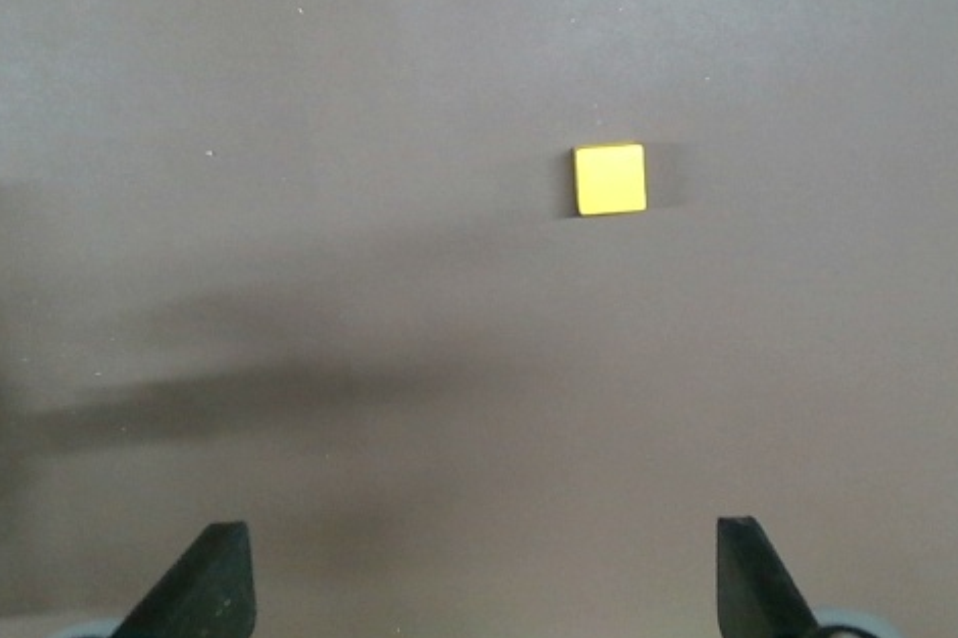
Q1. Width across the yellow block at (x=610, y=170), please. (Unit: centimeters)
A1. ~4.9 cm

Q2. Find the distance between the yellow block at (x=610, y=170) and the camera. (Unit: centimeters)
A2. ~60.1 cm

